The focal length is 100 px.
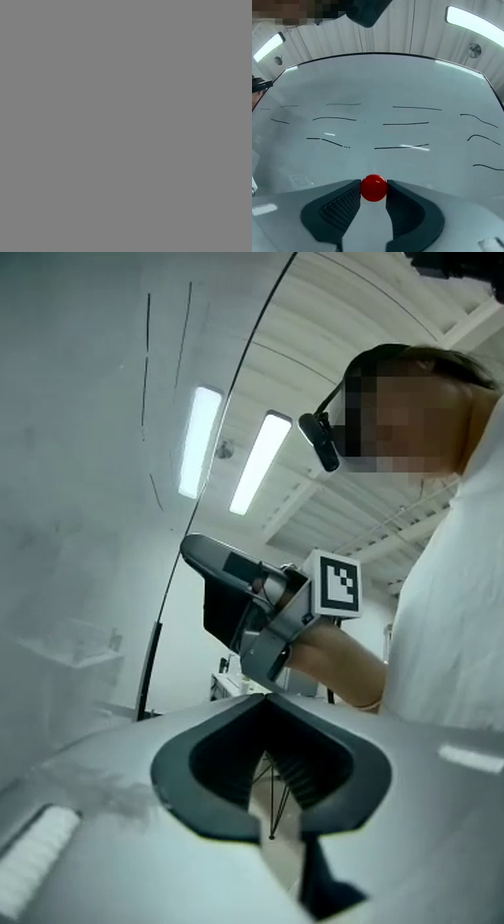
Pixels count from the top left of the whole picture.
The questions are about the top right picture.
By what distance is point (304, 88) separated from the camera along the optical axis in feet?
1.082

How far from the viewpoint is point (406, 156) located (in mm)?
157

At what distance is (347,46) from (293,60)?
1.293 metres

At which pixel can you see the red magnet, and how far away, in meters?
(374,187), 0.094 meters

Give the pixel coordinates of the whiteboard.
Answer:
[391, 97]

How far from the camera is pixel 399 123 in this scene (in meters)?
0.197

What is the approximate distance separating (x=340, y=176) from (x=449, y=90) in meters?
0.358

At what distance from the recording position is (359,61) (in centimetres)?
43.2

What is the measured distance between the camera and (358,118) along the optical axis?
211 mm

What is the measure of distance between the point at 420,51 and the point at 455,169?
1793 millimetres

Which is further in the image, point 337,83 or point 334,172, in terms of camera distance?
point 337,83

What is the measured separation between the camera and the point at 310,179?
0.451 feet

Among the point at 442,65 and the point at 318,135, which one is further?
the point at 442,65

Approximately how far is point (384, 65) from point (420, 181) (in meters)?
0.412

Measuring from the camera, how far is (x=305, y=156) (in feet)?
0.533

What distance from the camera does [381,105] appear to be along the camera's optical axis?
231mm

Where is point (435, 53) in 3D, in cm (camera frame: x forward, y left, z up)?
(126.4, -91.8, 115.8)

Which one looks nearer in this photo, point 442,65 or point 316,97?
point 316,97

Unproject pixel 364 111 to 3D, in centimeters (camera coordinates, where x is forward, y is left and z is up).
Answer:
(22.3, 3.2, 3.4)
